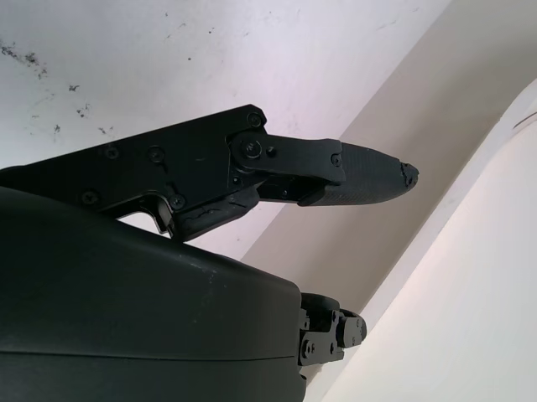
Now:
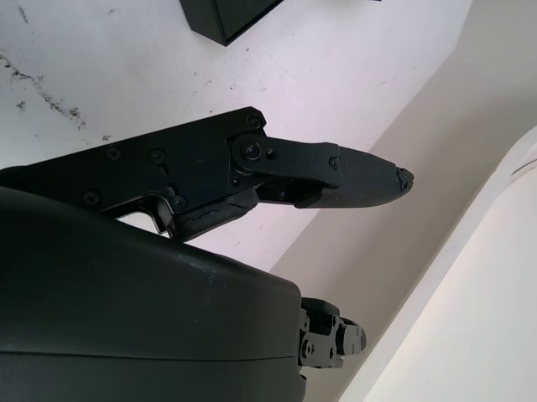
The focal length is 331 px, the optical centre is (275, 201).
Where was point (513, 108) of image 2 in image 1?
[522, 55]
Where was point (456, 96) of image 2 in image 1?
[460, 44]
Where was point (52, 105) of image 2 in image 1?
[3, 49]
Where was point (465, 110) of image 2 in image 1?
[469, 58]
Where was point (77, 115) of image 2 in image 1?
[35, 61]
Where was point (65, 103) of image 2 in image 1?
[19, 48]
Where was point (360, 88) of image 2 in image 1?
[355, 34]
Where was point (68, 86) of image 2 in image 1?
[18, 27]
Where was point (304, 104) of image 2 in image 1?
[294, 51]
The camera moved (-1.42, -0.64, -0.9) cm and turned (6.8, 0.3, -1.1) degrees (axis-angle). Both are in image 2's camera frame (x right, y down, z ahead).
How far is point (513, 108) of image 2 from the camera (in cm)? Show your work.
In image 1: (522, 55)
Lens distortion: small
Without the rotation = (522, 55) rotated by (-6.8, -0.3, 1.1) degrees = (511, 105)
Parallax in y = 105 - 108 = -3 px, too small to triangulate
Depth ~ 88.0 cm
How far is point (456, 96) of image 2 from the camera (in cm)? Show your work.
In image 1: (460, 44)
Lens distortion: small
Without the rotation = (460, 44) rotated by (-6.8, -0.3, 1.1) degrees = (452, 93)
Parallax in x = 452 - 456 = -4 px, too small to triangulate
Depth ~ 87.8 cm
